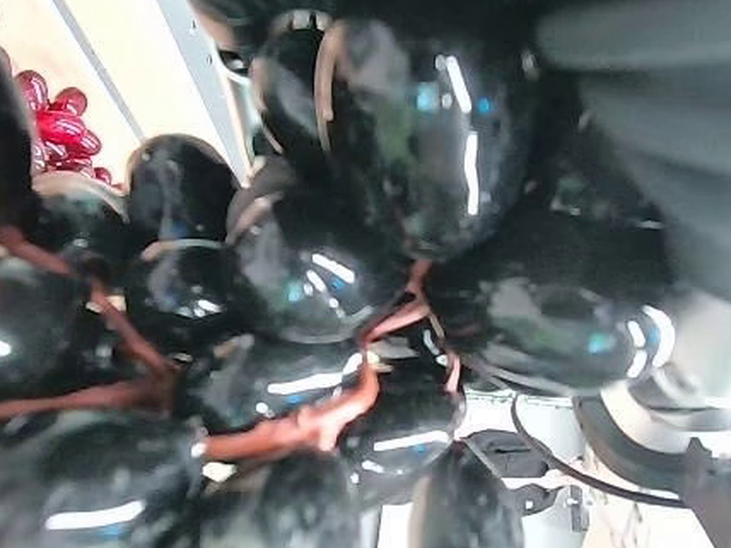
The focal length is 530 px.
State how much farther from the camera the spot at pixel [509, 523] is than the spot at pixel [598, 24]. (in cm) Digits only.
3.4

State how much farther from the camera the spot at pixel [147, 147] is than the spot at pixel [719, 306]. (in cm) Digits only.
3.7

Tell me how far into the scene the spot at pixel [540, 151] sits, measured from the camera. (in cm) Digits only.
6.6

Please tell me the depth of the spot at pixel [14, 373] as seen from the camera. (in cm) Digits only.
6.5

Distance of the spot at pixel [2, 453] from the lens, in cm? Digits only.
5.8

